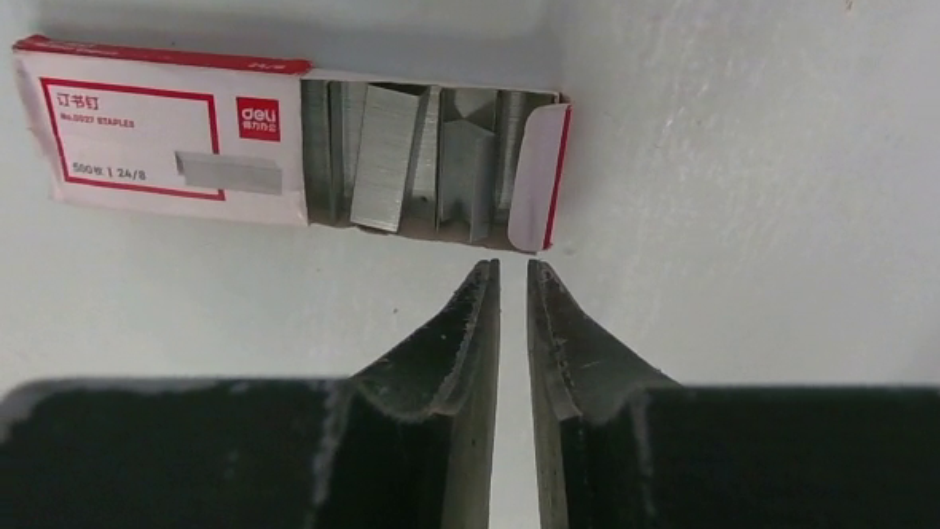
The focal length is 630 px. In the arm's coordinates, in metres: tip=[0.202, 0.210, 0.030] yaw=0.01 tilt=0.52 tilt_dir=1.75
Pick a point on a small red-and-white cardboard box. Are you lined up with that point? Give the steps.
Small red-and-white cardboard box: pixel (118, 113)
Going straight down, the gripper lands at: (515, 262)
Error right in the image ≈ -0.093 m
Error up in the image ≈ 0.039 m
Image right, in the arm's axes = (cos(yaw), sin(yaw)) = (cos(0.01), sin(0.01)) = (1.000, 0.010)
Image up, in the arm's axes = (-sin(yaw), cos(yaw)) = (-0.010, 1.000)
Move = error right × image right + error up × image up = -0.093 × (1.000, 0.010) + 0.039 × (-0.010, 1.000) = (-0.093, 0.038) m
Target = tip + move = (0.202, 0.210) + (-0.093, 0.038) = (0.109, 0.248) m
Length of the move = √((-0.093)² + 0.038²) = 0.100 m
Lined up (within 0.02 m)? 0.100 ≥ 0.02, so no
